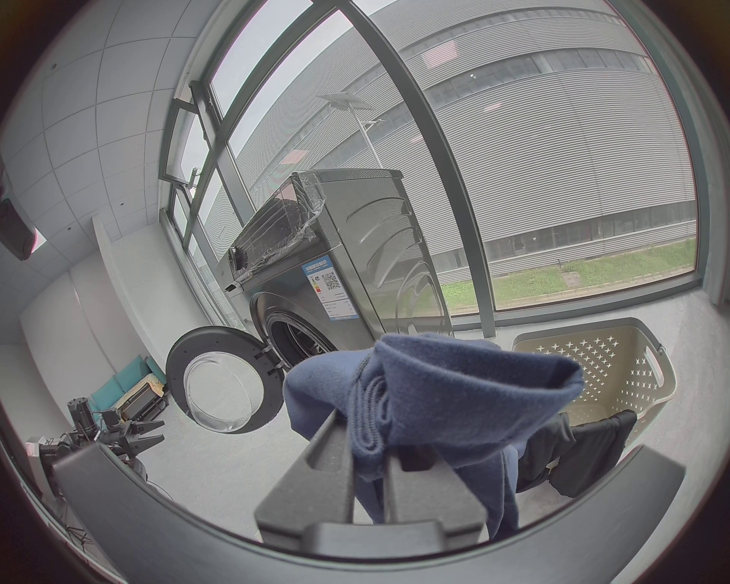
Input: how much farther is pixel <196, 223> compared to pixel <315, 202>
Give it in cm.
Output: 193.9
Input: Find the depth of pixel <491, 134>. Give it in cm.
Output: 59.1
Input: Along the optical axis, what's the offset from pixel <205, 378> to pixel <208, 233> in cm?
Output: 164.6
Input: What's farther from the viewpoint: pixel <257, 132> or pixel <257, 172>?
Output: pixel <257, 172>
